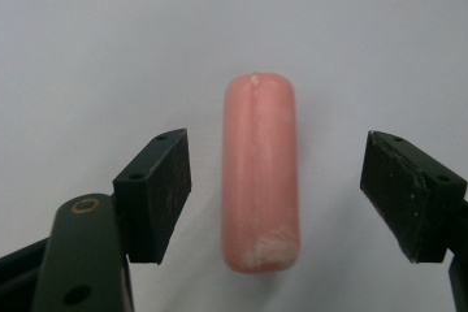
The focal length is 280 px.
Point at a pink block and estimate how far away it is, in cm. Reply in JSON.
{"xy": [263, 173], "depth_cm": 10.5}
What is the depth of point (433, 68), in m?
0.17
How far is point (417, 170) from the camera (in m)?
0.08
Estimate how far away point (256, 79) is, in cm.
11.4
